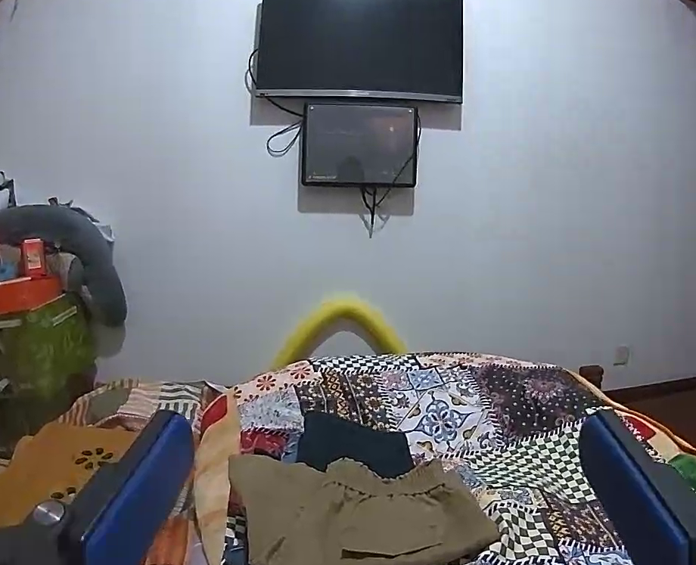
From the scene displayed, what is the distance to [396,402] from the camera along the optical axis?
0.898 m

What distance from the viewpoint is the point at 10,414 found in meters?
1.238

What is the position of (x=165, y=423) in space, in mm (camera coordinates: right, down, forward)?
(-46, 35, 106)

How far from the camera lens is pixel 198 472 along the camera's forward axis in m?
0.730

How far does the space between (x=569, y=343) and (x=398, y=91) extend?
4.103ft

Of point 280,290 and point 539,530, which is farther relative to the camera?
point 280,290

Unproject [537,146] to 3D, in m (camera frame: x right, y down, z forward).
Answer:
(0.727, -0.532, 1.642)

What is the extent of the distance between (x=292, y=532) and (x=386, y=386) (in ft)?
1.565

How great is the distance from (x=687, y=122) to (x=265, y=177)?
6.253 ft

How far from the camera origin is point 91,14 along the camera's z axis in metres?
1.428

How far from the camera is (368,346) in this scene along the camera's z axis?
5.723 feet

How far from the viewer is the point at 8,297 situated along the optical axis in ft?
3.862

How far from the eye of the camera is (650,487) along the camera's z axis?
0.078m

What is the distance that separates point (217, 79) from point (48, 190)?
808 millimetres

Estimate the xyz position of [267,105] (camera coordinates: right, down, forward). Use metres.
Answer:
(-0.295, -0.628, 1.559)

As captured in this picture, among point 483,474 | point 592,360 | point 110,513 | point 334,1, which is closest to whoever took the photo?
point 110,513

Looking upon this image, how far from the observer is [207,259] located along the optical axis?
65.15 inches

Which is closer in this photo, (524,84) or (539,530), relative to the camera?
(539,530)

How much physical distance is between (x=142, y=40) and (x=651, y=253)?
2317 mm

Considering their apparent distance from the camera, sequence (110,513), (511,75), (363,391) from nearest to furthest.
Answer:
(110,513), (363,391), (511,75)

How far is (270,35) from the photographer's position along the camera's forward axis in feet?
4.715

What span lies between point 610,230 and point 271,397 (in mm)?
1581

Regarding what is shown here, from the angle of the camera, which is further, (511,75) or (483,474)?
(511,75)
